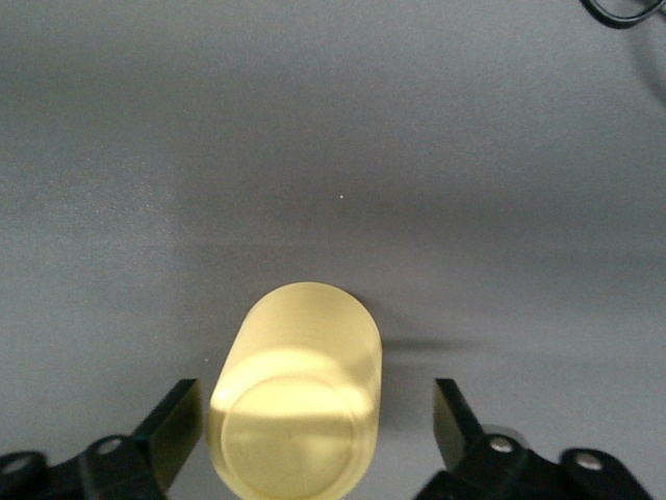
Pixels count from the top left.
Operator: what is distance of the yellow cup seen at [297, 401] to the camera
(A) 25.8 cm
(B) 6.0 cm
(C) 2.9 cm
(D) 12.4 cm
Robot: (D) 12.4 cm
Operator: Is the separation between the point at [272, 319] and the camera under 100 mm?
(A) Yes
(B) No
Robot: (B) No
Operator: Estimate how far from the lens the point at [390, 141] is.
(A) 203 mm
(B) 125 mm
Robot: (A) 203 mm
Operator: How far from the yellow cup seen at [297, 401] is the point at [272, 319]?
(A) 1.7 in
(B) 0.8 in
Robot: (A) 1.7 in
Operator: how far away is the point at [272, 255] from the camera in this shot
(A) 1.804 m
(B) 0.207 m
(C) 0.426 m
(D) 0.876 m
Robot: (B) 0.207 m
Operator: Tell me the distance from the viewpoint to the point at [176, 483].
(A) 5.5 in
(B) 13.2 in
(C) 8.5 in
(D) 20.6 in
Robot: (C) 8.5 in
